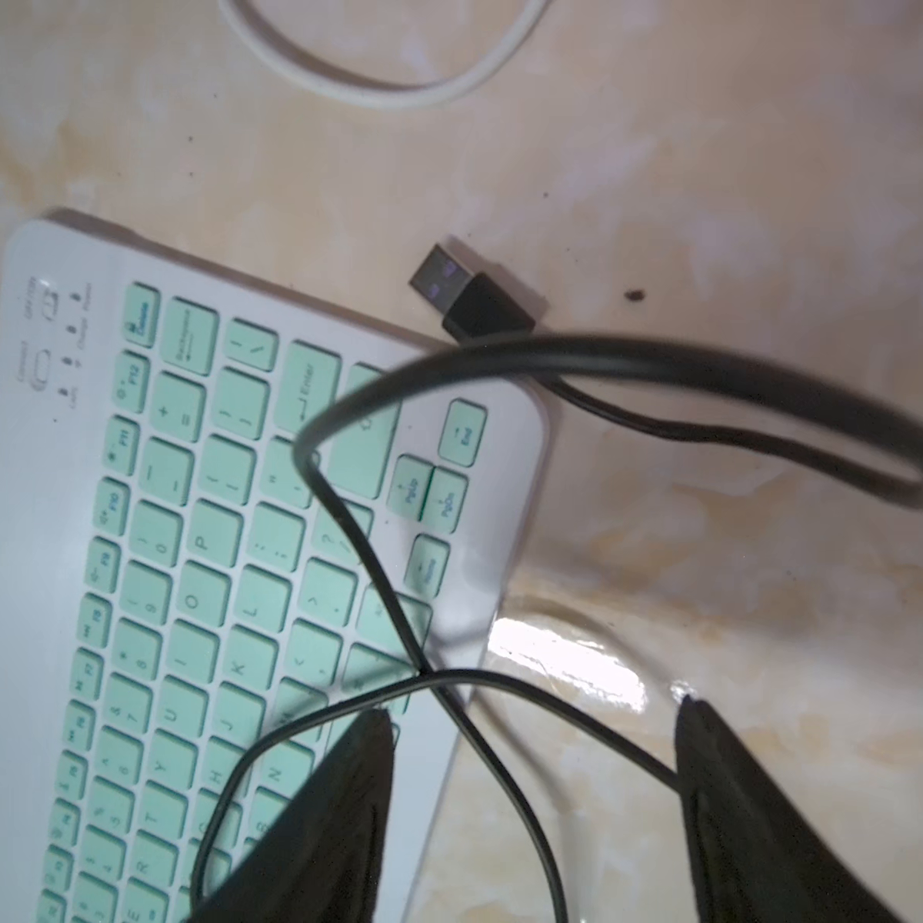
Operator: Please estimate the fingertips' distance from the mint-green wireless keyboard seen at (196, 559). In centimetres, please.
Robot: 10.8
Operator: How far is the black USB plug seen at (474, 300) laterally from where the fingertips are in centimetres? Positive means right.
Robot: -1.4
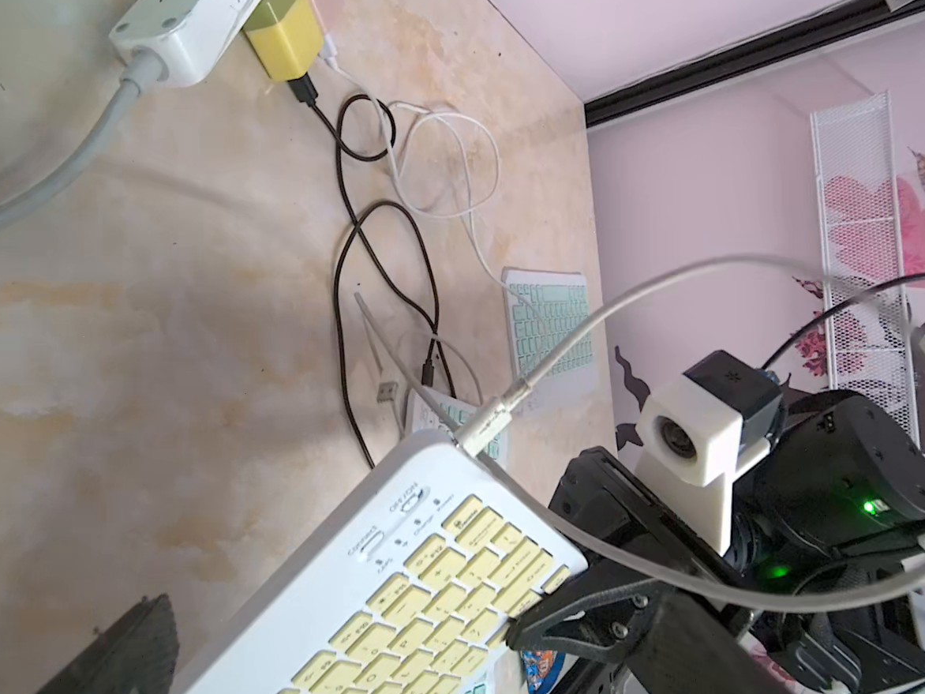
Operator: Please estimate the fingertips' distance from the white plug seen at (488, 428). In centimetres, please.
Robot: 6.6
